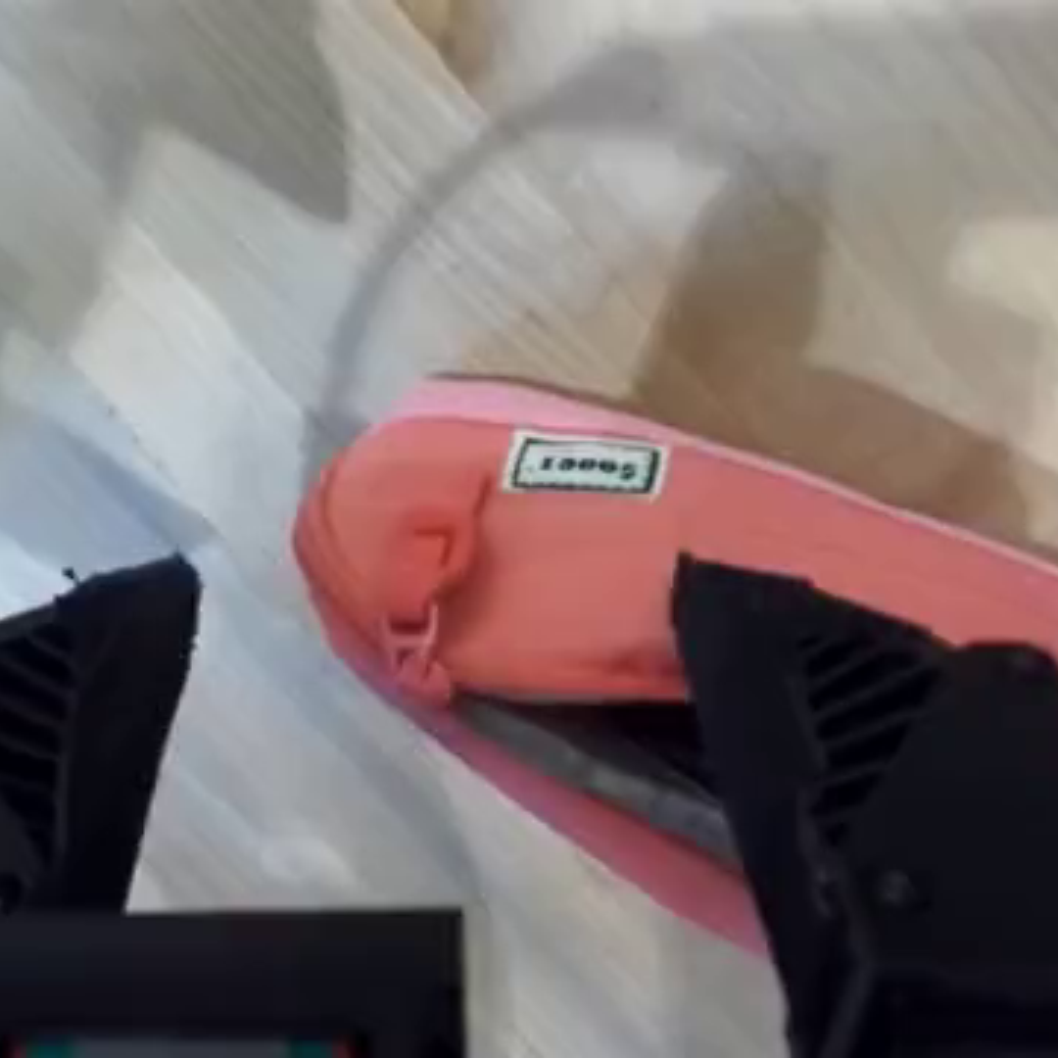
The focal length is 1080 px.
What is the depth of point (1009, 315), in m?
0.25
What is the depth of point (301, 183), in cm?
28.3
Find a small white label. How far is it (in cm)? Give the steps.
Pixel: (553, 465)
Opposite edges: (510, 460), (666, 468)
Size in pixels = sqrt((666 - 510)^2 + (468 - 460)^2) = 156 px
Real size ≈ 3.6 cm
Distance = focal length * real size / size in pixels = 1080 * 3.6 / 156 = 24.9 cm
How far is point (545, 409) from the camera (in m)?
0.27
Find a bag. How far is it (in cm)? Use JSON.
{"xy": [504, 518], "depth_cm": 23.5}
